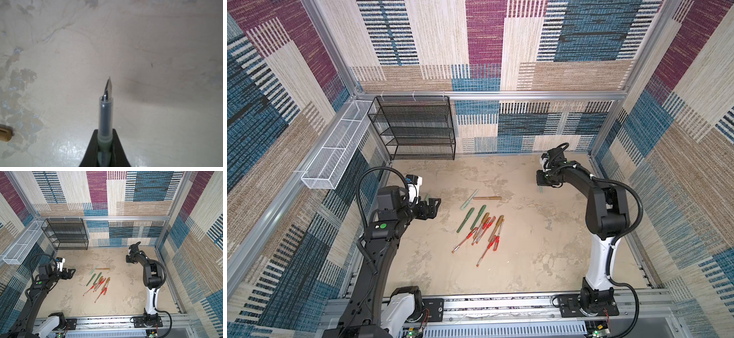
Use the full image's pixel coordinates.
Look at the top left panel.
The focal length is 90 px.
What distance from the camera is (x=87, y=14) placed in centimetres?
15.0

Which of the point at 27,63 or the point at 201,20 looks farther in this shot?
the point at 27,63

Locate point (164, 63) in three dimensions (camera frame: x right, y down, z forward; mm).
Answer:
(74, -25, 138)

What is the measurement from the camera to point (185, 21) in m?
0.135

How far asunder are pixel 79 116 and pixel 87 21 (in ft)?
0.477

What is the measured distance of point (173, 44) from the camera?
137 millimetres

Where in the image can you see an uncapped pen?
[105,115]

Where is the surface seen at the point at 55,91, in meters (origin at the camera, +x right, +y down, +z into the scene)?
(-0.098, 0.014, 0.158)

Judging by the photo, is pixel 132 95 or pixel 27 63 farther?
pixel 27 63

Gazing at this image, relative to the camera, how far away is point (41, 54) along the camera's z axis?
16.0cm

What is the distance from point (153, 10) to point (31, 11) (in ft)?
0.685

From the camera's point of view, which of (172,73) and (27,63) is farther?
(27,63)

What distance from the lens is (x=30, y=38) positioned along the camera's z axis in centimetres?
16.3

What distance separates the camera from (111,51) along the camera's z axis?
146 millimetres

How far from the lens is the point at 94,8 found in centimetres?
14.9

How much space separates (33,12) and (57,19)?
2.10 inches

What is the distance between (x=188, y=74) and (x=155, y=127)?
0.081 metres

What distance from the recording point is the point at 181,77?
0.137 metres
